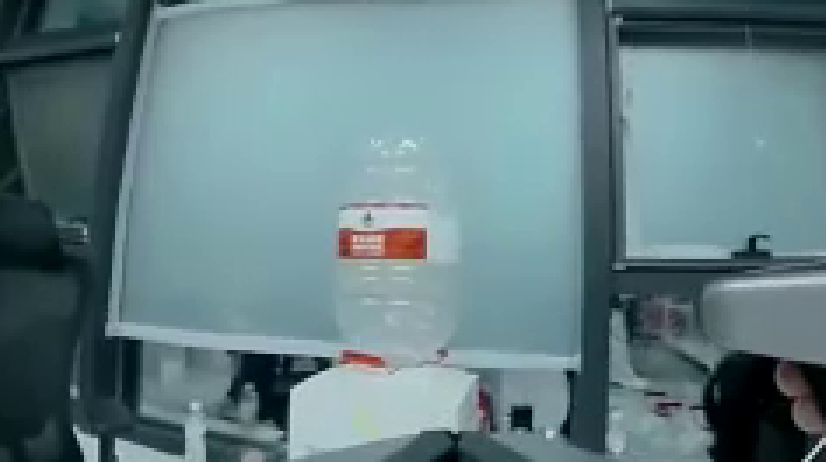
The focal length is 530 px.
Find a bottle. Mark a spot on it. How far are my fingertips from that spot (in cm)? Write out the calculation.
Where the fingertips would meet: pixel (480, 426), depth ≈ 11.0 cm
Bottle: pixel (393, 225), depth ≈ 92.0 cm
Forward = object depth - fingertip depth = 92.0 - 11.0 = 81.0 cm
Right of the fingertips ≈ -9.6 cm
Down from the fingertips ≈ 2.0 cm
Total distance = √(forward² + right² + down²) = √(81.0² + (-9.6)² + 2.0²) = 81.6 cm
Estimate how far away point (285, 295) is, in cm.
163.3
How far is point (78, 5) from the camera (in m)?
2.06
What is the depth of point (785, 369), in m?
0.18
